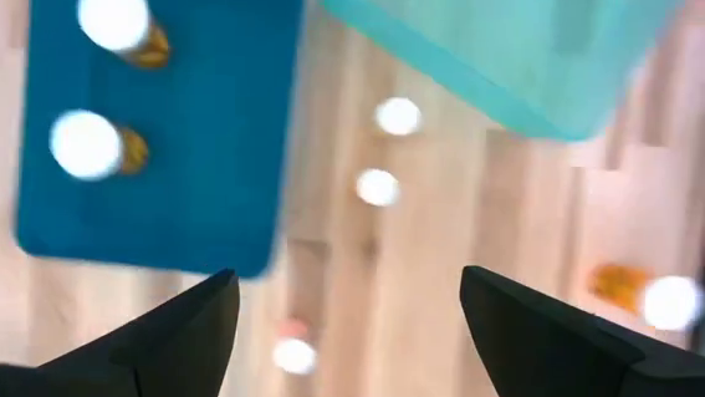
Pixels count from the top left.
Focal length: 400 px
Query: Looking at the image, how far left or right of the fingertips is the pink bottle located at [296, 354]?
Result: Left: 22 mm
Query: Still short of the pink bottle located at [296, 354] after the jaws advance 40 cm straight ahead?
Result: No
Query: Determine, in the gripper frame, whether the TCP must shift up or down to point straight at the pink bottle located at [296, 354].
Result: Down
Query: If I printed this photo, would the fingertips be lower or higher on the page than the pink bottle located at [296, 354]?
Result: Higher
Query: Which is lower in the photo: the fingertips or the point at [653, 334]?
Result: The point at [653, 334]
